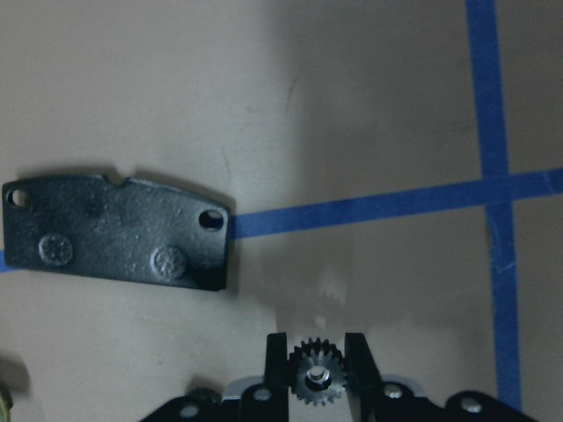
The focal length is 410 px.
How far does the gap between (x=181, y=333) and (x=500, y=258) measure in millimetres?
135

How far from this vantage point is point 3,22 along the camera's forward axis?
150mm

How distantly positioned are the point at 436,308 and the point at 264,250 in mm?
75

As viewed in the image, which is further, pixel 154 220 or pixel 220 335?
pixel 220 335

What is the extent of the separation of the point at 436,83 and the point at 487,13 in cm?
2.9

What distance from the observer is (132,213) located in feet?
0.504

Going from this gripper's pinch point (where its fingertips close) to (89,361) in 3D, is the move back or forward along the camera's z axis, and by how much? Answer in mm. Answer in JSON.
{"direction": "forward", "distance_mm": 19}

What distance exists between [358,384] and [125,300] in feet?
0.339

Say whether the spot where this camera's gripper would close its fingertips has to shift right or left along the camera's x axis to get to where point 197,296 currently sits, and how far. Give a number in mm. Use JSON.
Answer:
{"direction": "left", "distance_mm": 49}

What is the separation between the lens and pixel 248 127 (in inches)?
6.08

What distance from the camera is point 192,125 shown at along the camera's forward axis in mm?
155

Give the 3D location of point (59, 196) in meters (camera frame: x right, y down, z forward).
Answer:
(-0.085, -0.005, 0.153)

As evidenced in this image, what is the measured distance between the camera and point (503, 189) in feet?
0.509

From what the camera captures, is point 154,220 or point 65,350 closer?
point 154,220

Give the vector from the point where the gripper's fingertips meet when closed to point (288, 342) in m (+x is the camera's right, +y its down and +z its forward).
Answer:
(-0.010, -0.002, 0.013)

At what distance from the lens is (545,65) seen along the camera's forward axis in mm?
145

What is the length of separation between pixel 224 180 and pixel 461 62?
97mm

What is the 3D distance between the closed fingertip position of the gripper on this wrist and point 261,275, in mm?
39

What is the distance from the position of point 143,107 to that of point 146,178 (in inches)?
1.06

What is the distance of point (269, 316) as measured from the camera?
0.562ft

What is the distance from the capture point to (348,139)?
6.05 inches

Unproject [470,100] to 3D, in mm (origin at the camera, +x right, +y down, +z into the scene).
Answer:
(68, -40, 149)

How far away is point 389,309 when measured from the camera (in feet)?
0.552

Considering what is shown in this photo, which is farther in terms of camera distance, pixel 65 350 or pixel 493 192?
pixel 65 350

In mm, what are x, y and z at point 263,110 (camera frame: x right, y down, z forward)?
(-8, -38, 153)
